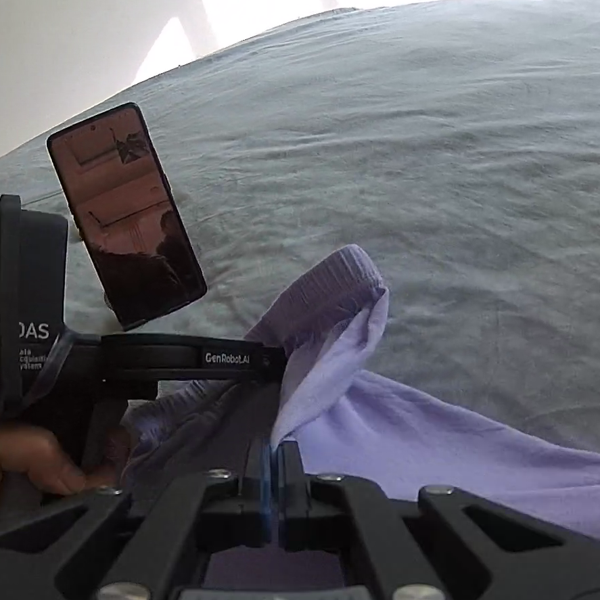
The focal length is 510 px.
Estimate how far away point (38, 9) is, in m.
1.16
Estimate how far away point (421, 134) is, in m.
0.47
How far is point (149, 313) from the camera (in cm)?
39.2
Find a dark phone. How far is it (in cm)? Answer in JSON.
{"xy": [107, 163], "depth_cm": 35.0}
